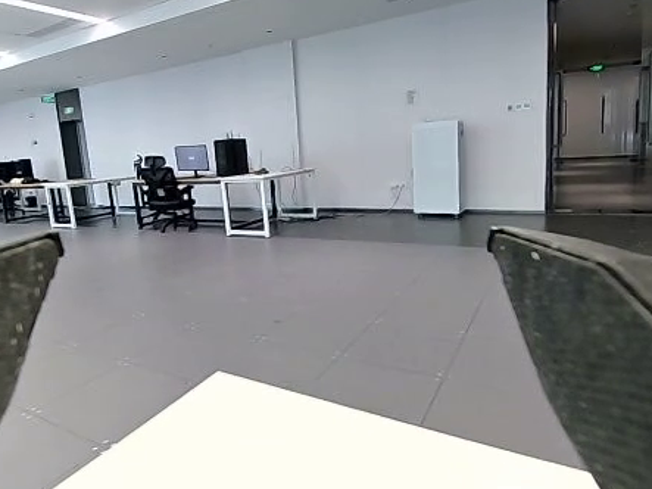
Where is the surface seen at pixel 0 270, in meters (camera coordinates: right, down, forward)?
(-0.055, 0.004, 0.073)

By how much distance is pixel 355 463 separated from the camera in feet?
1.459

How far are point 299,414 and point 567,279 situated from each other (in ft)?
1.625

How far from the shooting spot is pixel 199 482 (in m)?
0.428

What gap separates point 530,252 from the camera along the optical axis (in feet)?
0.270

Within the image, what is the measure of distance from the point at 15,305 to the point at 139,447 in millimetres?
474

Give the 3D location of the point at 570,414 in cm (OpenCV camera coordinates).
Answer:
(4.0, 2.8, 7.7)

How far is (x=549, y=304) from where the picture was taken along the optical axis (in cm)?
7.8

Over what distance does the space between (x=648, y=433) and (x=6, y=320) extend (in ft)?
0.321

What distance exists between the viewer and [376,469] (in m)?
0.435

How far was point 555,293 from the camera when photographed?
3.01 inches

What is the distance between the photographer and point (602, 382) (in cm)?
6.8

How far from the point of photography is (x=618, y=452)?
66mm

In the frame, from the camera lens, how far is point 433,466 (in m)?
0.436

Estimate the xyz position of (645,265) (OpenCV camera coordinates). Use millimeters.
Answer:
(44, 3, 66)
